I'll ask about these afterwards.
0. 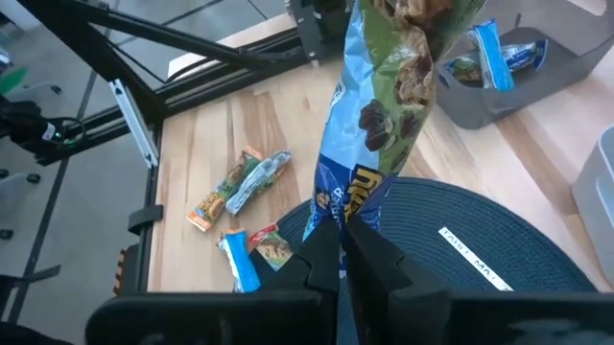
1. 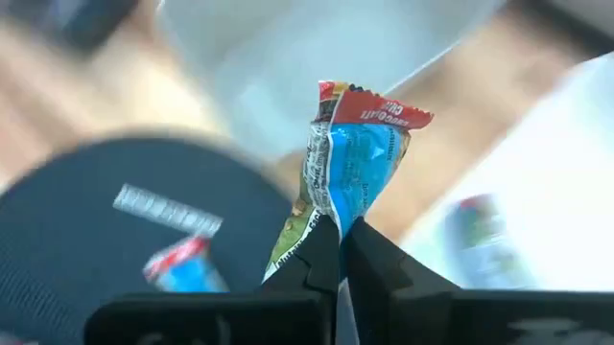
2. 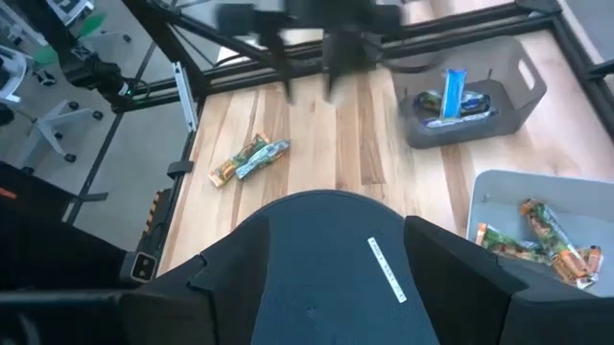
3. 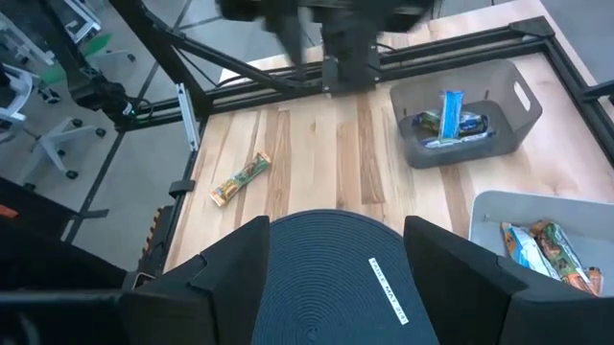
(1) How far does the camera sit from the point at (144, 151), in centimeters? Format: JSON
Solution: {"value_cm": 214.0}
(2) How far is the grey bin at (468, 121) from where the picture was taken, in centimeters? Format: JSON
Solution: {"value_cm": 51.2}
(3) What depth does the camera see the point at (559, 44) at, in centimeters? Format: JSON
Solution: {"value_cm": 56.6}
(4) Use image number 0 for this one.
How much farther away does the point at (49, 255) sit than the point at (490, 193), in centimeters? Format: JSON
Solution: {"value_cm": 133.5}
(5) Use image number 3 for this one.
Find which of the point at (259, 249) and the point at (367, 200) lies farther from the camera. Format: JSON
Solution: {"value": "point at (367, 200)"}
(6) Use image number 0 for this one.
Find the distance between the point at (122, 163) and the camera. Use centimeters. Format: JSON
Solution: {"value_cm": 188.9}
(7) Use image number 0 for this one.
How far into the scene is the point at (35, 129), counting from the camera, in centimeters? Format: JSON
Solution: {"value_cm": 56.7}
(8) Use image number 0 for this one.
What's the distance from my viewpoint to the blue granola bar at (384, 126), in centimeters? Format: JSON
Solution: {"value_cm": 9.5}
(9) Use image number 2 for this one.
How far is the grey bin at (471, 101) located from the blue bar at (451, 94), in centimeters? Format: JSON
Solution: {"value_cm": 3.4}
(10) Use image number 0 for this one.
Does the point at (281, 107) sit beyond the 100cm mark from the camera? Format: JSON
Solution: {"value": false}
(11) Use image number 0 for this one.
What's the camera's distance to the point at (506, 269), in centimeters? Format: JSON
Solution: {"value_cm": 30.1}
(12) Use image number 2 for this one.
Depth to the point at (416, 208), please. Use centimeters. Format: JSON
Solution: {"value_cm": 46.8}
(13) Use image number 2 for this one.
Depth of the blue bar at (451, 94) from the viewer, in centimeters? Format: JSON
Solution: {"value_cm": 50.6}
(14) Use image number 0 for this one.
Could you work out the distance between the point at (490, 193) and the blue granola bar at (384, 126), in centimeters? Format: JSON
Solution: {"value_cm": 30.9}
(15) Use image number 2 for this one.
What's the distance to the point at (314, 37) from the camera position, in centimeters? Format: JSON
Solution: {"value_cm": 74.5}
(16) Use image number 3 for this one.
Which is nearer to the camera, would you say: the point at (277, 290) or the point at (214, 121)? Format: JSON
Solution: {"value": "point at (277, 290)"}
